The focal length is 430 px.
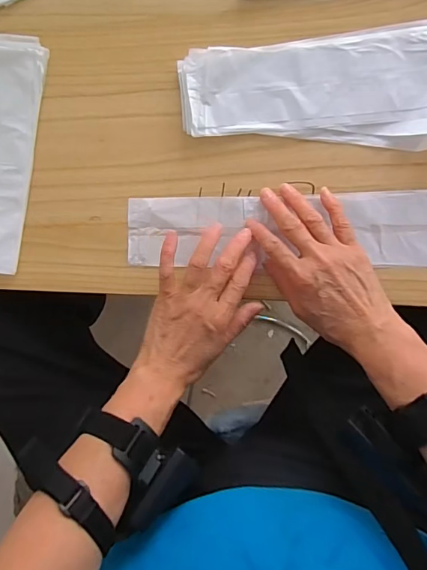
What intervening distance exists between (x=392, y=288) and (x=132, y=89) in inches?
13.18

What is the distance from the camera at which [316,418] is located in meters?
0.497

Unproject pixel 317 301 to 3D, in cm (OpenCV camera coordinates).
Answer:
(8.8, 1.0, 39.9)

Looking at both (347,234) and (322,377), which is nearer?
(347,234)

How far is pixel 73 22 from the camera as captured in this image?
1.351 feet

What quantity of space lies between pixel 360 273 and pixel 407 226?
0.284 ft

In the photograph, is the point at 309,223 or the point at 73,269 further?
the point at 73,269

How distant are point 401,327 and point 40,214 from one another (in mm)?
366

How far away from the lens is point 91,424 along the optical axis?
1.215 feet

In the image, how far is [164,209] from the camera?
44.3 cm

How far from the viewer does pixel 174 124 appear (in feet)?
1.418

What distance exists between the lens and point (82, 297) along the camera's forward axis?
1.808ft

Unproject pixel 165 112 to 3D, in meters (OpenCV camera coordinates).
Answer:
(-0.052, -0.186, 0.430)

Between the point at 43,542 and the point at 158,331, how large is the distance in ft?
0.579

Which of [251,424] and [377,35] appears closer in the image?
[377,35]

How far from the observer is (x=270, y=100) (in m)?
0.421

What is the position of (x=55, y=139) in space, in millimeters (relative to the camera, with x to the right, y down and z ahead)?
(-175, -161, 434)

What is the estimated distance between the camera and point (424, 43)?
410 millimetres

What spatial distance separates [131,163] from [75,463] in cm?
28.2

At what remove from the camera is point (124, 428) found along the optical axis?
1.201ft

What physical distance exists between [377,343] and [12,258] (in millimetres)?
368
